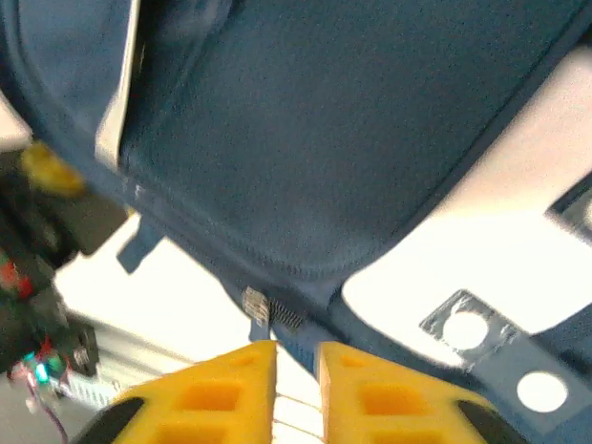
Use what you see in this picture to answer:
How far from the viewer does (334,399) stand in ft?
0.215

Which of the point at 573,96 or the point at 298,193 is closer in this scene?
the point at 573,96

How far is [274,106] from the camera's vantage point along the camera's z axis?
0.130 meters

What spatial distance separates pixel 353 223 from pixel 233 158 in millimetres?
52

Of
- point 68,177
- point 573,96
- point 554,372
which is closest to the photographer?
point 573,96

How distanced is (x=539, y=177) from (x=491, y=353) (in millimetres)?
65

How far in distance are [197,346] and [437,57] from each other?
0.302 meters

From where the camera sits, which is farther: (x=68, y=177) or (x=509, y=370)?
(x=68, y=177)

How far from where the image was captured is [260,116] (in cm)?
13.3

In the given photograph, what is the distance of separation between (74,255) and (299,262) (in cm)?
15.2

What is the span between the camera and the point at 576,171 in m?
0.108

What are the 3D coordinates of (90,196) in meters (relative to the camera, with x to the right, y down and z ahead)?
(-0.109, -0.014, 0.196)

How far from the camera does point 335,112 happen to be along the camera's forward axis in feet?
0.404

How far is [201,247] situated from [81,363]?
13.10 inches

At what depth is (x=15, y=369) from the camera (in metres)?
0.400

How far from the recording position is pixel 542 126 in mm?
108

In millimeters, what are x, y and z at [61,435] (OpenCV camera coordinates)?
(-306, 279, 481)

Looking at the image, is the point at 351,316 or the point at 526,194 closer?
the point at 526,194

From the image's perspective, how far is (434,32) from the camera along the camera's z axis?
107 millimetres

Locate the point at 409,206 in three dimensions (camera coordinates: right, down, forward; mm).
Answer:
(37, -5, 123)

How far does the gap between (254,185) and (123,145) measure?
0.207 ft

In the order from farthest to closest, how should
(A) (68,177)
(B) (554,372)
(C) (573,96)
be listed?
1. (A) (68,177)
2. (B) (554,372)
3. (C) (573,96)

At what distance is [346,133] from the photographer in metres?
0.124
